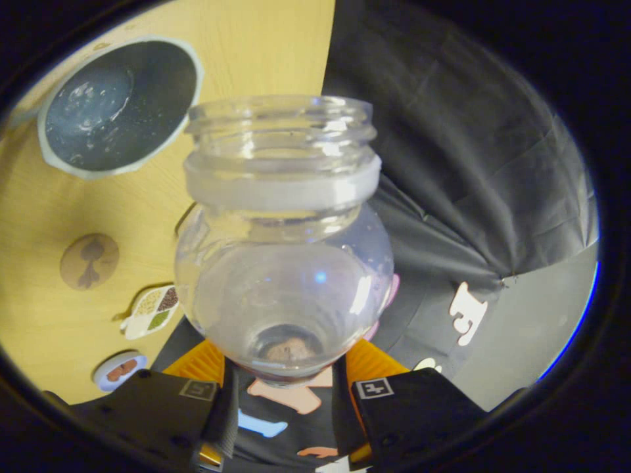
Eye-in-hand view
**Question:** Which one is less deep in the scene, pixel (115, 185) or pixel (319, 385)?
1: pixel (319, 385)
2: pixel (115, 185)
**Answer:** 2

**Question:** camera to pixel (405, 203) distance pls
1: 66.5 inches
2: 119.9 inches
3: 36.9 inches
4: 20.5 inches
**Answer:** 3

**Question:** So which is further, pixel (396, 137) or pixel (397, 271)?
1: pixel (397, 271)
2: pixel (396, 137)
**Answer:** 1

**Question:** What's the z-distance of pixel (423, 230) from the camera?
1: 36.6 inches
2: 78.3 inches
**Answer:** 1

